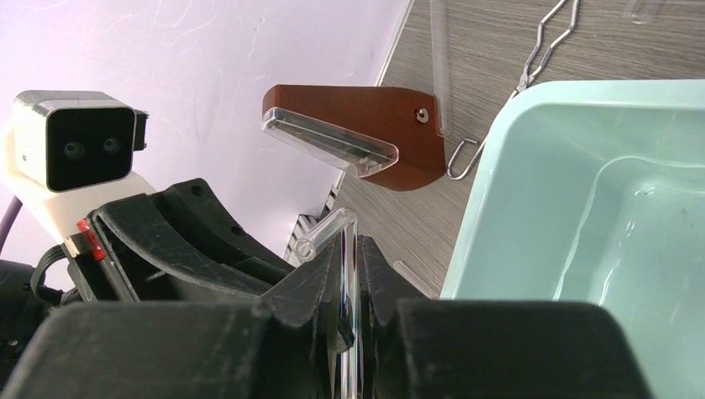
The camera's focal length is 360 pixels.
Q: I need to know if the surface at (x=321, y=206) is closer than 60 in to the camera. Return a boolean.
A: true
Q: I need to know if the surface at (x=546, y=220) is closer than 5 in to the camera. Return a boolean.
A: false
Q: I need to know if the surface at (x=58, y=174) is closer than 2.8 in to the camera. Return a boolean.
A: false
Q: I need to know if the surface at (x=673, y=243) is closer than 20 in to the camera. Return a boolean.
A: true
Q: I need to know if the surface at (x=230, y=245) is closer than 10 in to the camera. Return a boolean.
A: true
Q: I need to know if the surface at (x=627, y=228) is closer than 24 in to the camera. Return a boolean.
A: true
